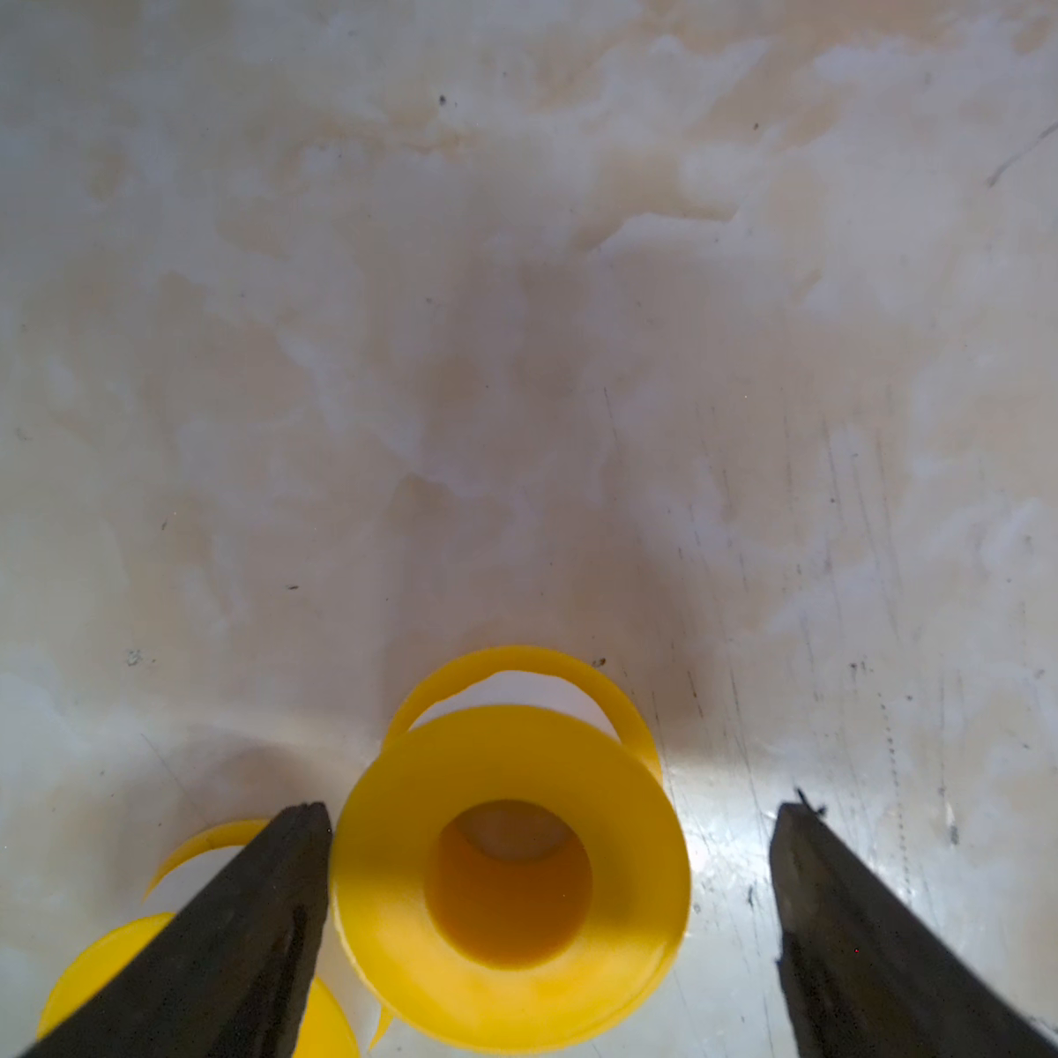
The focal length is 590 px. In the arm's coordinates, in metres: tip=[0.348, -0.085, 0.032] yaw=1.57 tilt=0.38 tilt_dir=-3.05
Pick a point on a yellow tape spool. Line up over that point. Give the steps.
Yellow tape spool: pixel (514, 953)
Spot straight below the gripper: (539, 773)
Offset right in the image ≈ -0.003 m
Offset up in the image ≈ -0.018 m
Image right, in the arm's axes = (cos(yaw), sin(yaw)) = (cos(1.57), sin(1.57)) = (0.001, 1.000)
Image up, in the arm's axes = (-sin(yaw), cos(yaw)) = (-1.000, 0.001)
Move = offset right × image right + offset up × image up = -0.003 × (0.001, 1.000) + (-0.018) × (-1.000, 0.001) = (0.018, -0.003) m
New position = tip + move = (0.348, -0.085) + (0.018, -0.003) = (0.366, -0.088) m
Distance to move = √(0.018² + (-0.003)²) = 0.018 m
Lined up to begin with (within 0.02 m)? 0.018 < 0.02, so yes
